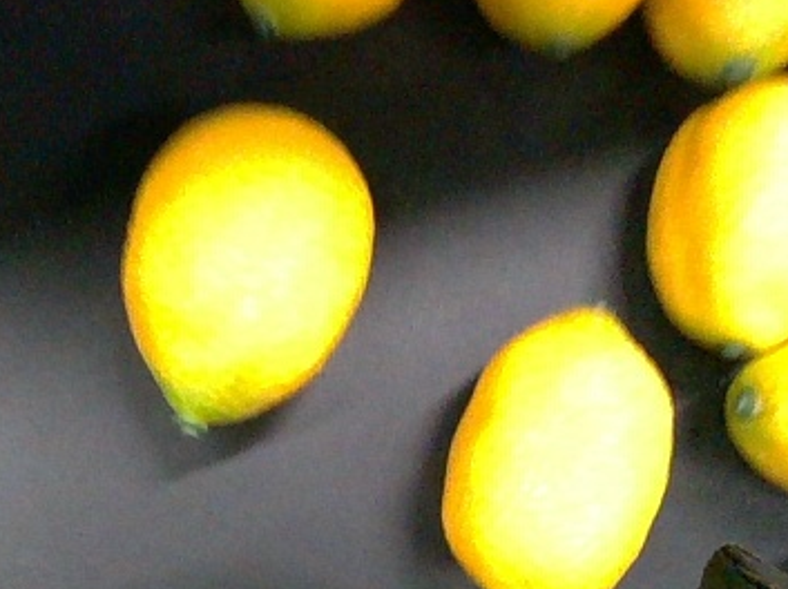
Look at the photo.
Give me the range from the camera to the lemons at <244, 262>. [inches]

8.0 inches

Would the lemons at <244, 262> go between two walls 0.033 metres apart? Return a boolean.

false

